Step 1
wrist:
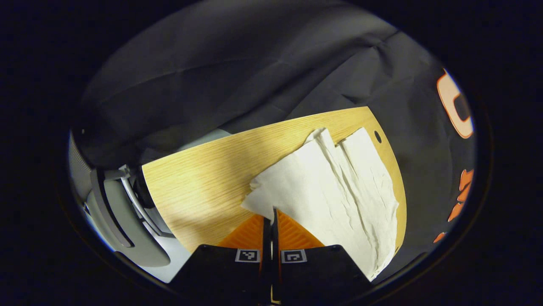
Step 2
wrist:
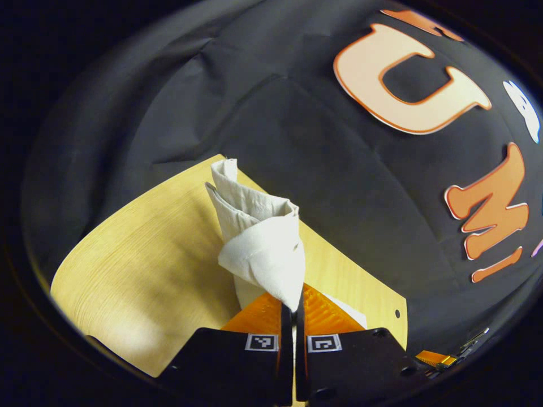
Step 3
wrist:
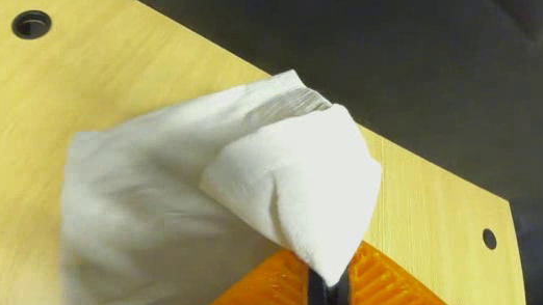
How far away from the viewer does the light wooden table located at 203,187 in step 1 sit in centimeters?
14.3
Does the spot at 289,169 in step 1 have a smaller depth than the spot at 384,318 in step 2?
Yes
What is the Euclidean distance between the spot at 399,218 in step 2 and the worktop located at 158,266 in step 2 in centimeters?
56.7
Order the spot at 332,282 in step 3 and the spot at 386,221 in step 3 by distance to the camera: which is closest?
spot at 332,282 in step 3
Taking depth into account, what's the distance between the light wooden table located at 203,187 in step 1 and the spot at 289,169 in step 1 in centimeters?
11.9
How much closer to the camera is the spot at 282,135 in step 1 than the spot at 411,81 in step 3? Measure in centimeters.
19.8
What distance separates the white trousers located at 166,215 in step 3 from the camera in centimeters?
29.6
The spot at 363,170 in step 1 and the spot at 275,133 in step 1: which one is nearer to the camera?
spot at 275,133 in step 1
